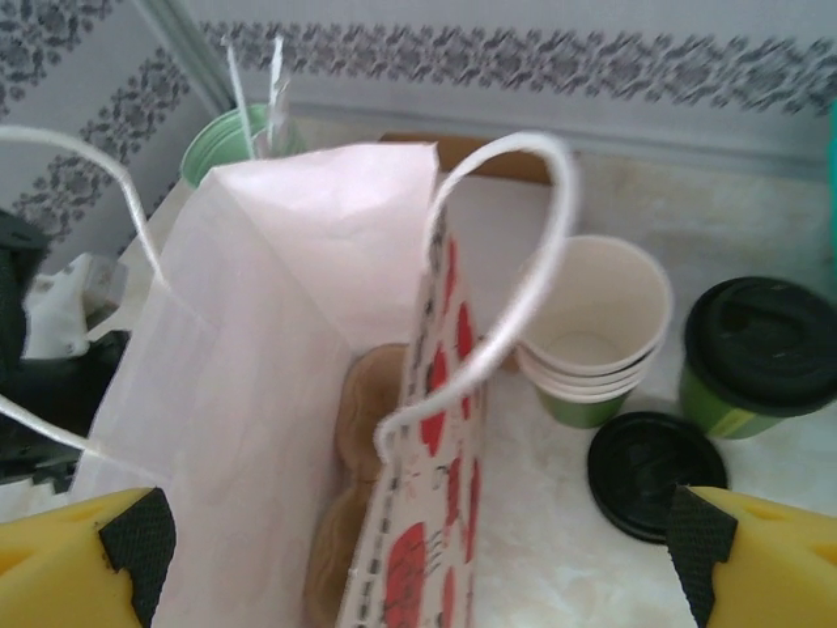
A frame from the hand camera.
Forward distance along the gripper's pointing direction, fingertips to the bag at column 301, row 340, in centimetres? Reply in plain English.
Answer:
Moving straight along its axis, the tool tip reaches the level of the bag at column 301, row 340 after 23.9 centimetres.
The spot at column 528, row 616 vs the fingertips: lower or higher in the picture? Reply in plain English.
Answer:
The spot at column 528, row 616 is lower in the picture.
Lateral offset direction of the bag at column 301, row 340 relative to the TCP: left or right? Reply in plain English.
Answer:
To line up with the bag at column 301, row 340, the gripper must shift left.
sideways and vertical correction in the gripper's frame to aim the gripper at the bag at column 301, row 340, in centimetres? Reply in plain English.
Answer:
To line the gripper up with the bag at column 301, row 340 in its own frame, it should move 7.9 centimetres to the left and 9.2 centimetres down.
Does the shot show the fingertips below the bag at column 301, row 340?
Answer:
Yes.
